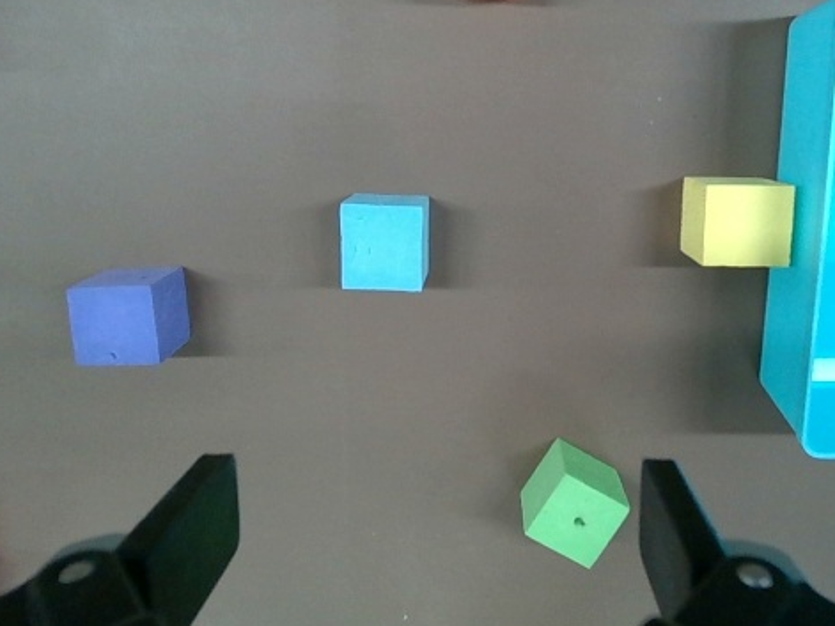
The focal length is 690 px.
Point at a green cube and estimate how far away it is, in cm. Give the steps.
Position in the image: (575, 500)
Endpoints: (546, 546), (602, 462)
Apparent size = √((602 − 546)² + (546 − 462)²) = 101 px
True size ≈ 8.0 cm
Distance = focal length × true size ÷ apparent size = 690 × 8.0 ÷ 101 = 54.7 cm
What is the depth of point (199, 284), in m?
0.55
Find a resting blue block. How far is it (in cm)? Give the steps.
Position in the image: (128, 318)
Endpoints: (125, 268), (131, 364)
Apparent size = √((131 − 125)² + (364 − 268)²) = 96 px
True size ≈ 7.4 cm
Distance = focal length × true size ÷ apparent size = 690 × 7.4 ÷ 96 = 53.2 cm
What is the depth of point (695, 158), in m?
0.54
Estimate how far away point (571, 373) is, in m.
0.57
